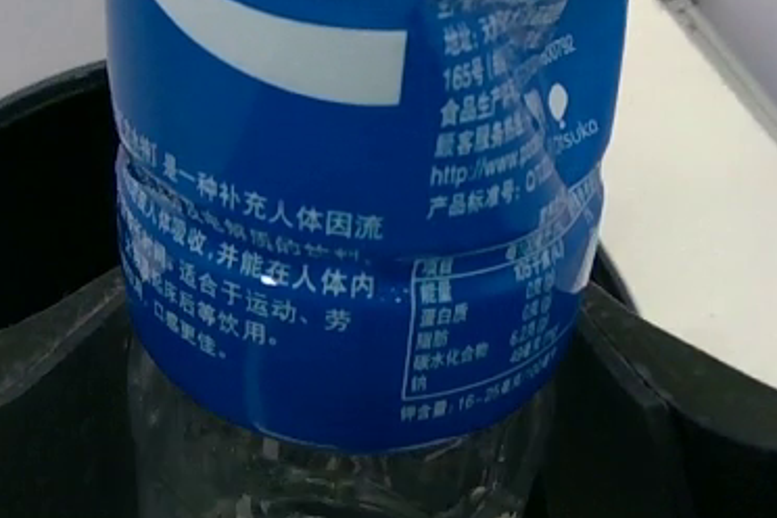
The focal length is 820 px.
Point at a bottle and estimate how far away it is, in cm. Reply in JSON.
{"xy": [351, 57], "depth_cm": 7.5}
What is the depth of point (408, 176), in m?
0.08
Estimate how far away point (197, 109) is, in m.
0.08
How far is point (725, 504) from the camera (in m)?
0.06
